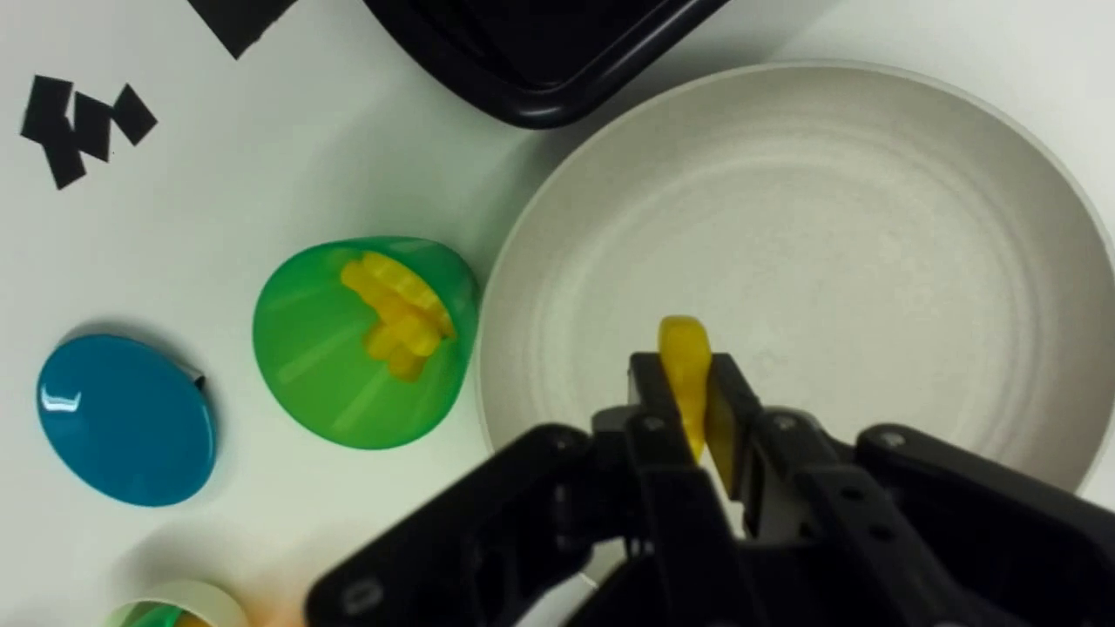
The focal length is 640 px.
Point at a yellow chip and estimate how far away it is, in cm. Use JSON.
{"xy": [685, 339], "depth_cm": 16.8}
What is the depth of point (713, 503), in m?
0.096
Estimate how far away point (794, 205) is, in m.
0.265
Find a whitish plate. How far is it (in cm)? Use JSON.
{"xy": [827, 252], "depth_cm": 26.9}
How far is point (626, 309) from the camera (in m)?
0.285
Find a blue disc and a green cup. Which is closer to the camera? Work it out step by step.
Blue disc: at (127, 421), depth ≈ 33.2 cm
Green cup: at (304, 374), depth ≈ 25.0 cm
Compare the depths: 25.0 < 33.2
Answer: green cup
